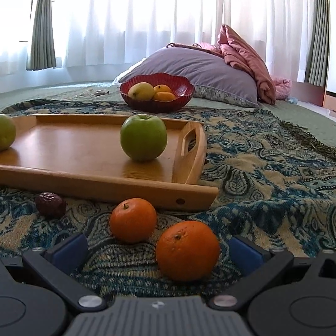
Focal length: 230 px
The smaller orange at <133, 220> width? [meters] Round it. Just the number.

0.03

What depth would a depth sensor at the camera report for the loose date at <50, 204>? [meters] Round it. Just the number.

0.18

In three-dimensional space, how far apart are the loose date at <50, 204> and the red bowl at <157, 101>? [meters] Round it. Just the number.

0.47

